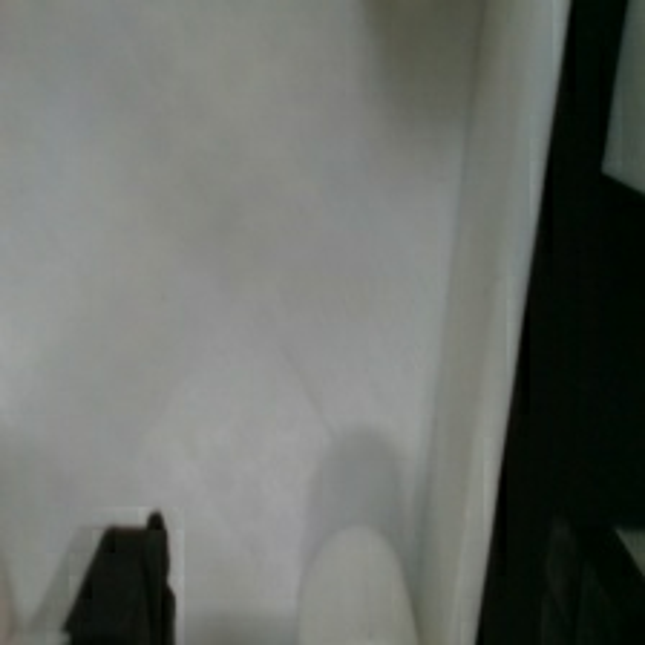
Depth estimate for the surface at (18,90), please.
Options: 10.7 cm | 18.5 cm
10.7 cm
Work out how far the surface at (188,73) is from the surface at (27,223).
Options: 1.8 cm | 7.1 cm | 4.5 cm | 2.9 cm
4.5 cm
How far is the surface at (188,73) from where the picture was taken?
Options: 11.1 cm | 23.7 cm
11.1 cm
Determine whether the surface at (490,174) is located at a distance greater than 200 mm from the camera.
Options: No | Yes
No
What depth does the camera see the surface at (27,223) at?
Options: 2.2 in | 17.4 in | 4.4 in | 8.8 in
4.4 in
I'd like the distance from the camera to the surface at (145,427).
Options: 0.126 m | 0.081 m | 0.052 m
0.126 m
